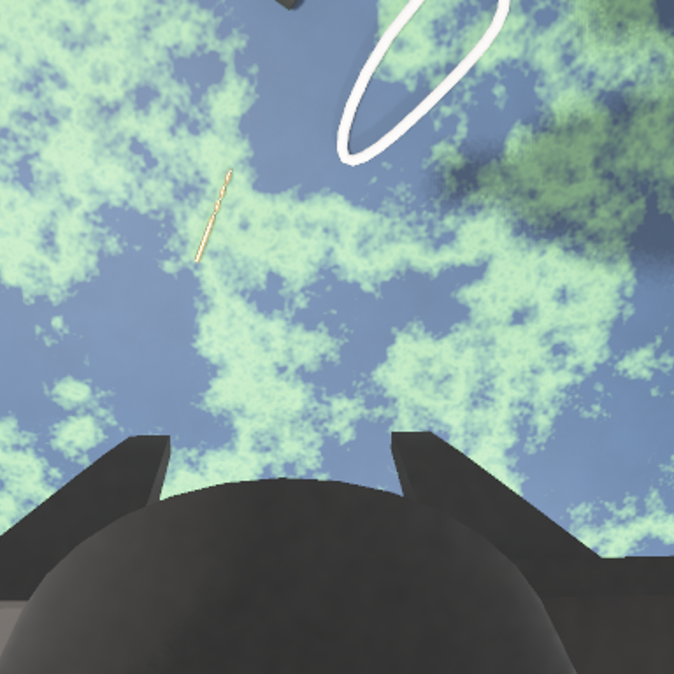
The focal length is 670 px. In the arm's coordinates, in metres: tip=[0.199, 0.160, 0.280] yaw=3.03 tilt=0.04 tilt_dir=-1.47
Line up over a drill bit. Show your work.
Drill bit: pixel (213, 218)
Where the gripper would land: (282, 194)
Gap right in the picture: about -0.044 m
Gap up in the picture: about -0.014 m
Picture right, in the arm's axes = (cos(yaw), sin(yaw)) = (cos(3.03), sin(3.03)) = (-0.994, 0.111)
Picture up, in the arm's axes = (-sin(yaw), cos(yaw)) = (-0.111, -0.994)
Move = gap right * picture right + gap up * picture up = -0.044 * (-0.994, 0.111) + (-0.014) * (-0.111, -0.994) = (0.045, 0.009) m
New position = tip + move = (0.199, 0.160) + (0.045, 0.009) = (0.244, 0.169) m
Distance to move = sqrt(0.045^2 + 0.009^2) = 0.046 m
Lined up before moving (within 0.02 m)? 0.046 >= 0.02, so no
